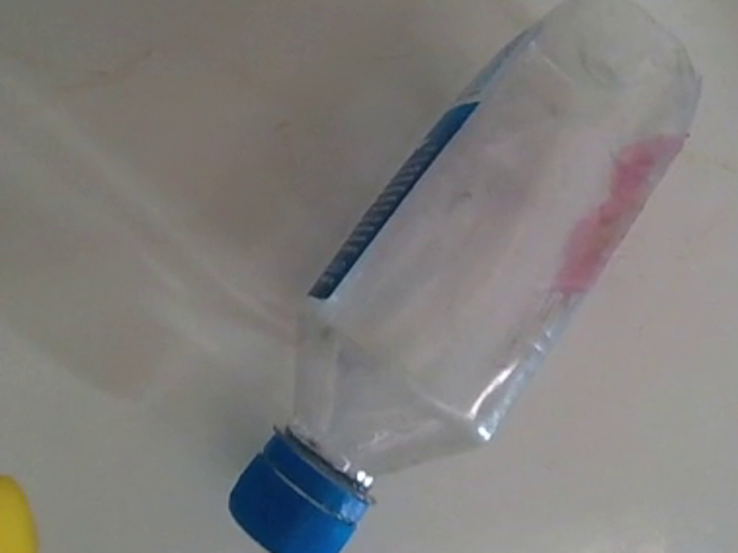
**Question:** Turn this picture upside down. Is the blue cap near [293, 503] then on the right or left of the bottle near [436, 309]?
(A) left
(B) right
**Answer:** (B)

**Question:** A sideways reach starts at the bottle near [436, 309] and ends at the blue cap near [293, 503]. Which image direction is that, left or right?
(A) left
(B) right
**Answer:** (A)

